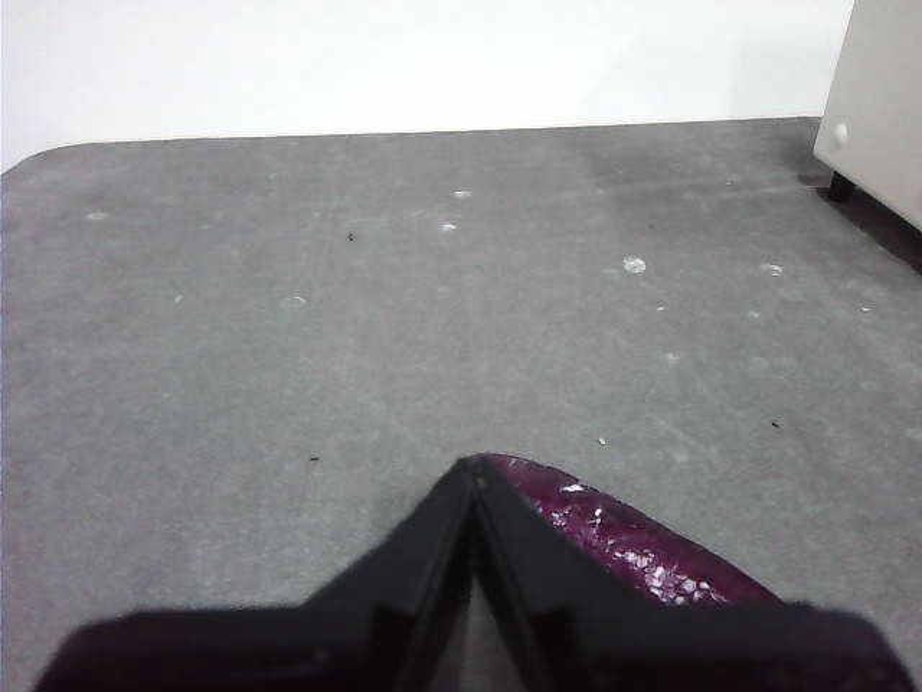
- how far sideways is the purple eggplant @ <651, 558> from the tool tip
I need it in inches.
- 2.2 inches right, roughly.
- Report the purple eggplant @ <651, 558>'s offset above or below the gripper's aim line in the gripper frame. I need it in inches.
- The gripper should go 2.5 inches down.
